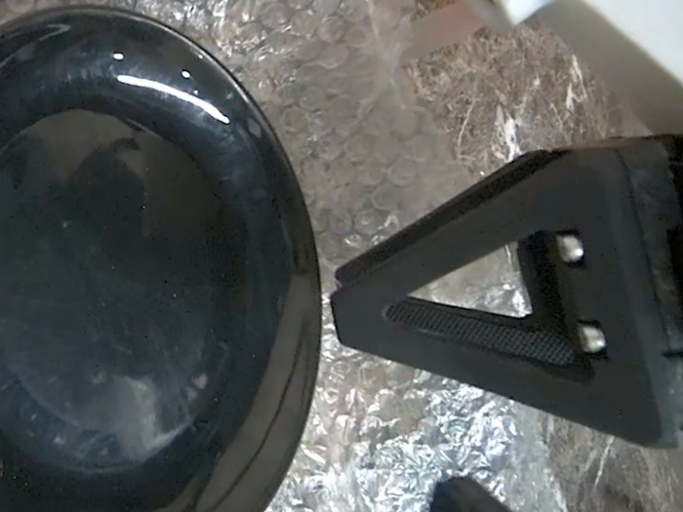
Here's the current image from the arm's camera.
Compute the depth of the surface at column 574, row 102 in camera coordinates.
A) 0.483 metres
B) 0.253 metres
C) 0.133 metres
A) 0.483 metres
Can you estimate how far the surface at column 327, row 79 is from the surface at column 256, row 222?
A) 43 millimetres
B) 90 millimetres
B) 90 millimetres
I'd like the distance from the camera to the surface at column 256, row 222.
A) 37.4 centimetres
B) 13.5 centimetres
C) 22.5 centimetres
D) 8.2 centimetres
C) 22.5 centimetres
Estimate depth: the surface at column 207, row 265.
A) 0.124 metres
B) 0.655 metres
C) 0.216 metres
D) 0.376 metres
C) 0.216 metres
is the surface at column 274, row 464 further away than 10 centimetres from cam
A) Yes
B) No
A) Yes
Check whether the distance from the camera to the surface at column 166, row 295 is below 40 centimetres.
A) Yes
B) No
A) Yes
